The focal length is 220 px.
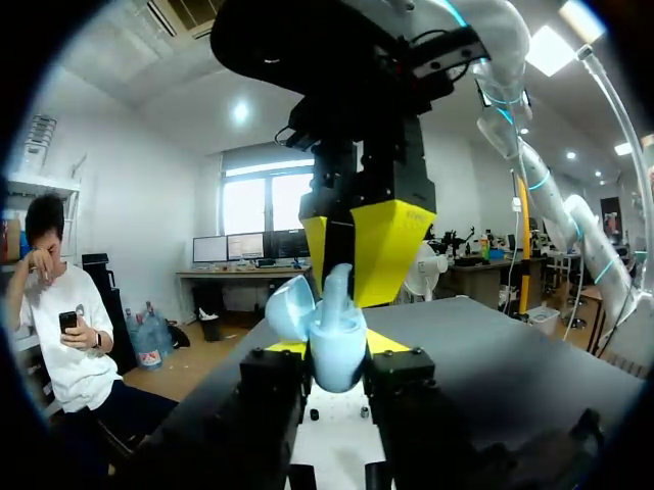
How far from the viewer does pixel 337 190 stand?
94mm

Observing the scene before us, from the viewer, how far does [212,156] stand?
9.217 ft

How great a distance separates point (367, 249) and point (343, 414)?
9.45 inches

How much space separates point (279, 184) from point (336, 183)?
3165 mm

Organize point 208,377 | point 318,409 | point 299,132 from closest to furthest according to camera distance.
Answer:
point 299,132, point 318,409, point 208,377

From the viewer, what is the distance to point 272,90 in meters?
1.77

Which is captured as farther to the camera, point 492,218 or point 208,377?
point 492,218

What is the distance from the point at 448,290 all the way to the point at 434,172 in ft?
5.92

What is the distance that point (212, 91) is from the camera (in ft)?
5.01

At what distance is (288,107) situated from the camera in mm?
2102

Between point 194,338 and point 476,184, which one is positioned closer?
point 194,338

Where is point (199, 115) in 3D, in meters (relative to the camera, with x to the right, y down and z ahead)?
(-1.662, -1.627, 1.835)

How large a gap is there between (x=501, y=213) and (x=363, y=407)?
3462 millimetres

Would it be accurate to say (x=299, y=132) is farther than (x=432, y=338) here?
No

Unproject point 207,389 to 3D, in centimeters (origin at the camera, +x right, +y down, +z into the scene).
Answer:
(-20.2, 21.9, 23.9)

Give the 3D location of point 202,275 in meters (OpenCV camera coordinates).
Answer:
(-1.497, 0.284, 2.063)

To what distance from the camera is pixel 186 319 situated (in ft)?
7.31

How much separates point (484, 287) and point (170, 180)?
11.597 feet

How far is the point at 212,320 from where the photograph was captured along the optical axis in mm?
1834

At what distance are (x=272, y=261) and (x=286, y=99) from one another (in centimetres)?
188.3

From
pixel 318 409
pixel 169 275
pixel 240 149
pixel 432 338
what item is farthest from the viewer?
pixel 240 149

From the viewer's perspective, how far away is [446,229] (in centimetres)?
264.7

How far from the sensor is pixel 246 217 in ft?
9.73
